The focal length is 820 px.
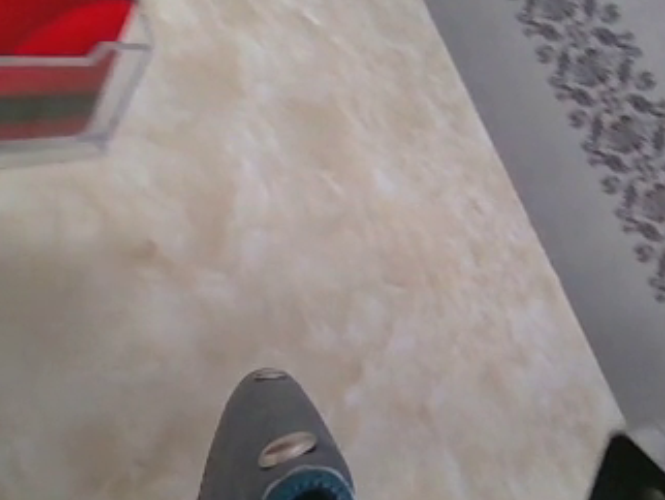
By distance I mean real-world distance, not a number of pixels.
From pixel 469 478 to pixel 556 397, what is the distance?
0.465 ft

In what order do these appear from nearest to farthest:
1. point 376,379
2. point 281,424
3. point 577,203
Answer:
point 281,424, point 376,379, point 577,203

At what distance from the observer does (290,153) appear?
407mm

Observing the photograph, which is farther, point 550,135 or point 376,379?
point 550,135

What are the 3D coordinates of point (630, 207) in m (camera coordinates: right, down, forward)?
(0.234, -0.032, 0.655)

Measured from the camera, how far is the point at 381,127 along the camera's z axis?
497 millimetres

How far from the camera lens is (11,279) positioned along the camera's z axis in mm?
251

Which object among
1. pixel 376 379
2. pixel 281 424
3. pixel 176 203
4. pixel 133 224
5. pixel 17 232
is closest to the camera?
pixel 281 424

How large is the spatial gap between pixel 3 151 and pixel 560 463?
36.8cm

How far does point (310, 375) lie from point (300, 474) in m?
0.27

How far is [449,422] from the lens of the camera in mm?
412

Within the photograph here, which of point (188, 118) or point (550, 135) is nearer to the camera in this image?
point (188, 118)

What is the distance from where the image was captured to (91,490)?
240mm

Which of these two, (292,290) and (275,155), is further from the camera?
(275,155)

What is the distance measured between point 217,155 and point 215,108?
0.03 meters

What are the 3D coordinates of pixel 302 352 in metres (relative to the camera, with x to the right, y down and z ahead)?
(-0.013, 0.044, 0.347)

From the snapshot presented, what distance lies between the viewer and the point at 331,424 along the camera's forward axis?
34.1 centimetres

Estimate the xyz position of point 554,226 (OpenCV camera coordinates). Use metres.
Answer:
(0.183, -0.019, 0.688)

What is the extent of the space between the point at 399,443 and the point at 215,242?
0.13 metres

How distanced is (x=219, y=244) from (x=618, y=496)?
0.608ft

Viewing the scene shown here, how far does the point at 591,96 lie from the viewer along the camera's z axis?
66.6 cm

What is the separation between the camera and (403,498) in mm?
357

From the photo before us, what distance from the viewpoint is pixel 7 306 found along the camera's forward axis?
246mm
